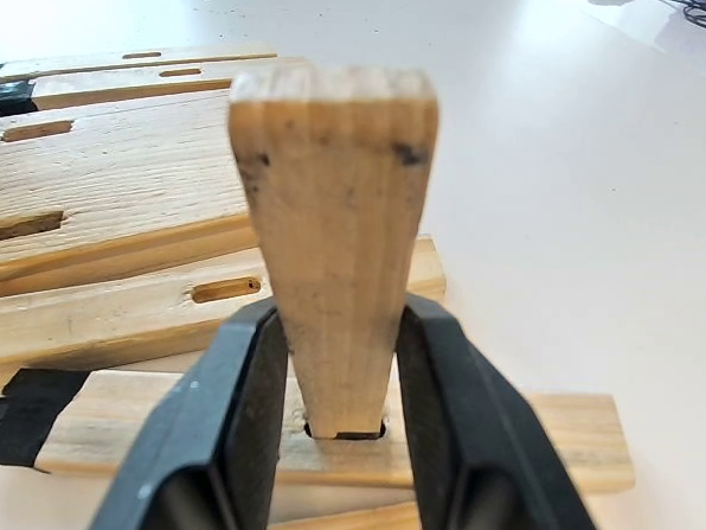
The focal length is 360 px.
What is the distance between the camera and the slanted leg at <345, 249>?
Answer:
2.5 inches.
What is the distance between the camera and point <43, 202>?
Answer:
5.8 inches.
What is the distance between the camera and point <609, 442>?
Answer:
4.2 inches.
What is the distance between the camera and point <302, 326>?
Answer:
3.0 inches.
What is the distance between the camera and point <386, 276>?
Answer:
2.7 inches.
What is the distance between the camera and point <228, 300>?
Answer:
5.2 inches.
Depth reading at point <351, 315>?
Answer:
2.9 inches.
